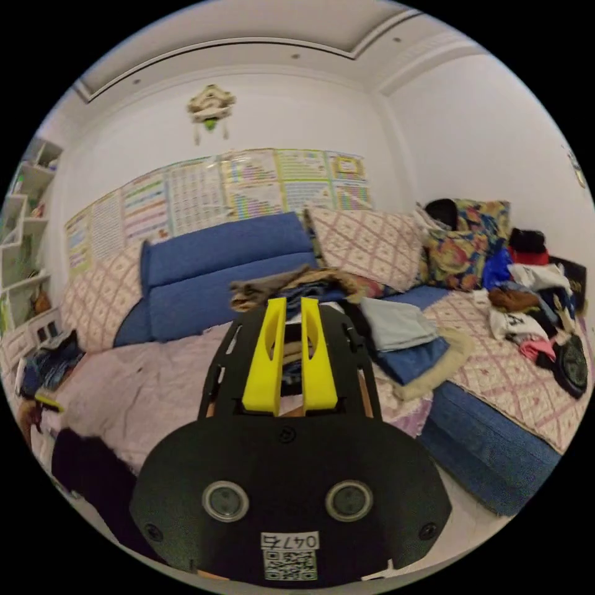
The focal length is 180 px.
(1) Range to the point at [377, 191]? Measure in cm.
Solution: Estimated at 196.8 cm.
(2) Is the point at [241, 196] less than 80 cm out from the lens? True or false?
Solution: false
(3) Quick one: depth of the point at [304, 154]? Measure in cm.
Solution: Estimated at 167.3 cm.
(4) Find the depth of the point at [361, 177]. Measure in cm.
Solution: Its depth is about 189.4 cm.
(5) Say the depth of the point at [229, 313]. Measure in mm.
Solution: Depth: 1210 mm.
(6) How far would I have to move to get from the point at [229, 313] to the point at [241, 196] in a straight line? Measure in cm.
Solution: Approximately 131.4 cm.
